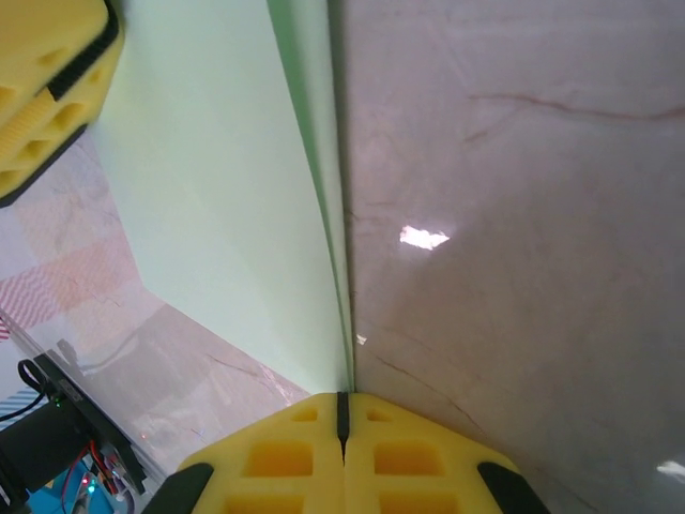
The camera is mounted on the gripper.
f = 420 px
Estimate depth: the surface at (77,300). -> 22.9 cm
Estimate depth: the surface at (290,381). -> 10.9 cm
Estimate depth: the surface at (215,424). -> 16.7 cm
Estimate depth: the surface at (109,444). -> 34.5 cm
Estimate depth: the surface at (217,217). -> 9.6 cm
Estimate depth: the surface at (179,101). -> 8.6 cm
